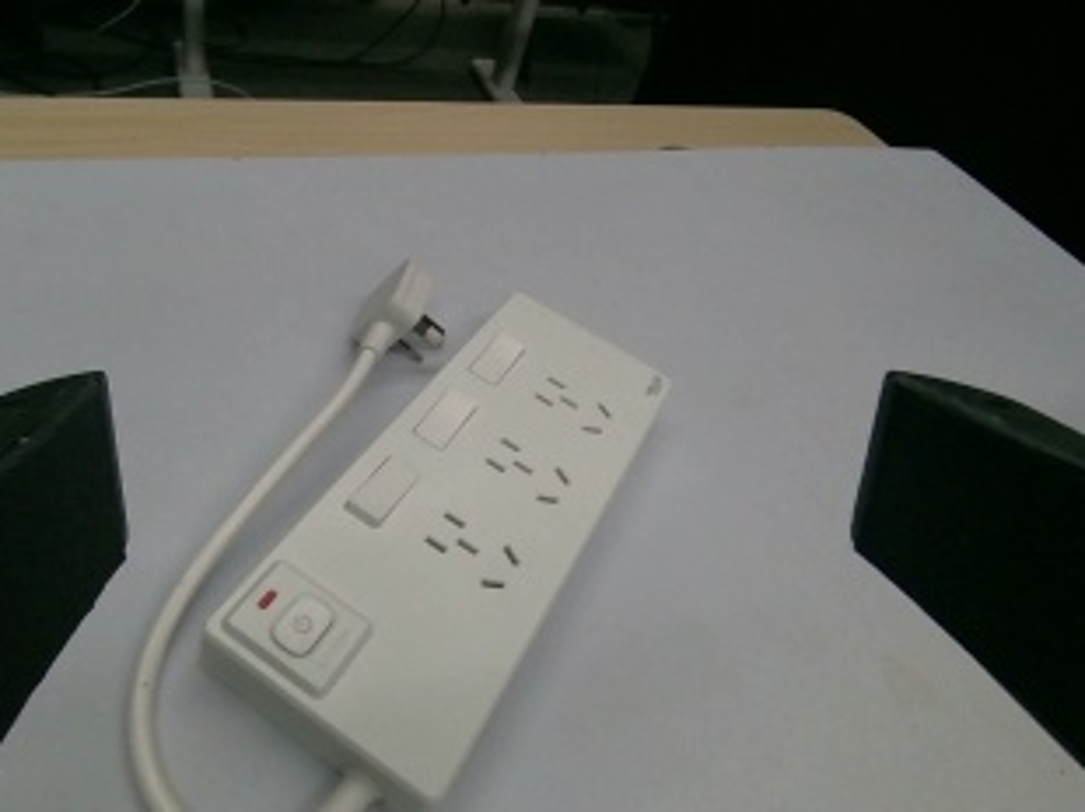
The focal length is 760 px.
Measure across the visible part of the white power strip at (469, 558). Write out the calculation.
Physical span ≈ 8.5 cm
Edge pixels: (337, 482), (550, 604)
Apparent span = √((550 - 337)² + (604 - 482)²) = 245 px
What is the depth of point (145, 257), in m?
0.358
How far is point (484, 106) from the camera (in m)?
0.553
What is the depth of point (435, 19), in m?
2.010
